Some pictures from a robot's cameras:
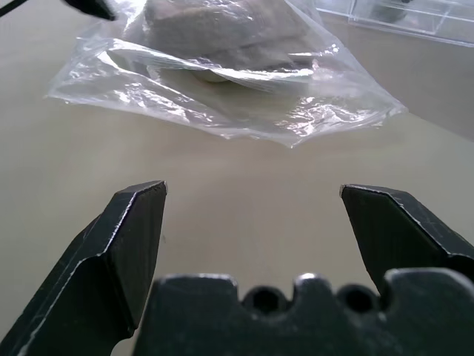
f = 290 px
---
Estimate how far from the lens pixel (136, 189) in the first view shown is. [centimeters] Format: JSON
{"result_cm": 8.4}
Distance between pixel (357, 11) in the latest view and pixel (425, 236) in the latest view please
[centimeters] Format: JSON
{"result_cm": 37.5}
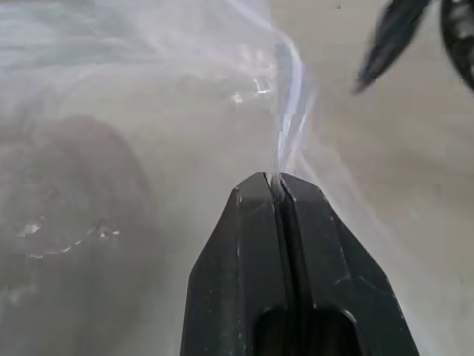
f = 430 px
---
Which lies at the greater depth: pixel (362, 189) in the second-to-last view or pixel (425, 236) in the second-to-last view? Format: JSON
{"result": "pixel (362, 189) in the second-to-last view"}
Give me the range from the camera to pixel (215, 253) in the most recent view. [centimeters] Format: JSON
{"result_cm": 6.8}
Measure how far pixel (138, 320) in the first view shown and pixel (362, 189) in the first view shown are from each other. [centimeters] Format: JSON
{"result_cm": 7.1}
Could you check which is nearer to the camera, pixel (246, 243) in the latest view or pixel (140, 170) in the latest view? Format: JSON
{"result": "pixel (246, 243) in the latest view"}
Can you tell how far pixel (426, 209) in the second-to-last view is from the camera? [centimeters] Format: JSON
{"result_cm": 7.0}
